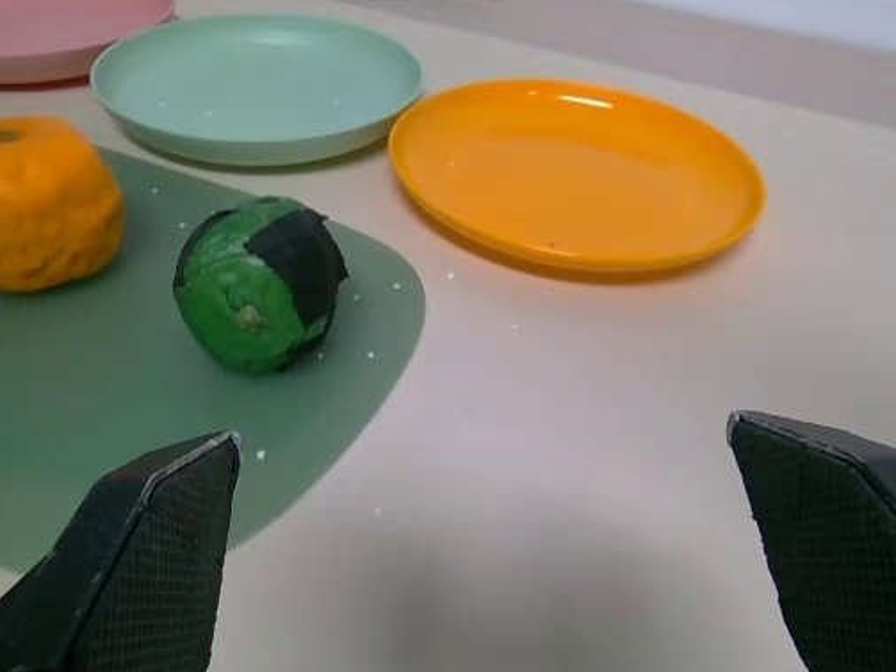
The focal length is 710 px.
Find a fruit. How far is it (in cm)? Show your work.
Location: (20, 202)
Edges: (22, 118), (22, 291)
Size in pixels = 291 - 118 = 173 px
Real size ≈ 6.8 cm
Distance from the camera = focal length * real size / size in pixels = 710 * 6.8 / 173 = 27.9 cm
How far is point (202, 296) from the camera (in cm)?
23.9
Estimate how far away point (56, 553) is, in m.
0.065
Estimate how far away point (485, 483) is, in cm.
24.4
